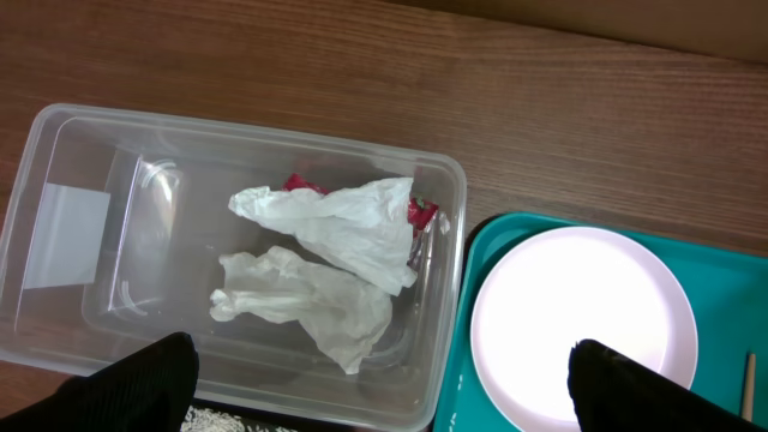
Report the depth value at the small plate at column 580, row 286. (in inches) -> 13.5
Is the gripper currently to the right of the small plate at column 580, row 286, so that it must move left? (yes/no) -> No.
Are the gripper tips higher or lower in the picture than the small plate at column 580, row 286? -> Lower.
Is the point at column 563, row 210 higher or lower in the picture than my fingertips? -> Higher.
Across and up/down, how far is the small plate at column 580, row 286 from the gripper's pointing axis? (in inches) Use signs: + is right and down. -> 6.8, 5.3
